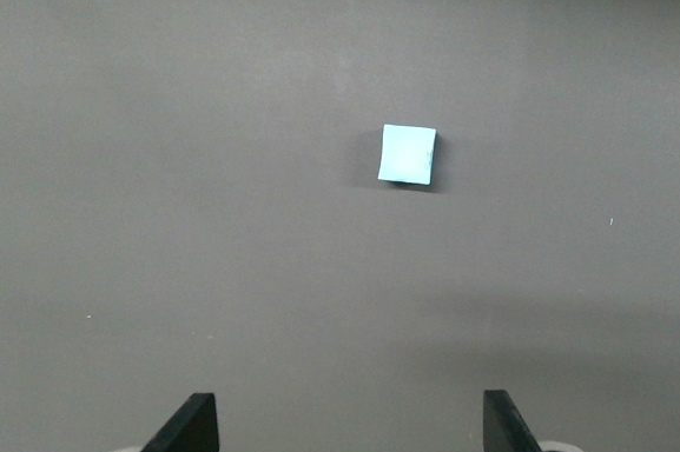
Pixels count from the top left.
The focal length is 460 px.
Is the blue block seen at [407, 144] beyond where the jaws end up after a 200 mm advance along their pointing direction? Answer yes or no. yes
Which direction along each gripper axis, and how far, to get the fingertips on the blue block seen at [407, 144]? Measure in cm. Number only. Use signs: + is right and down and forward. +3.9, -14.7, +35.5
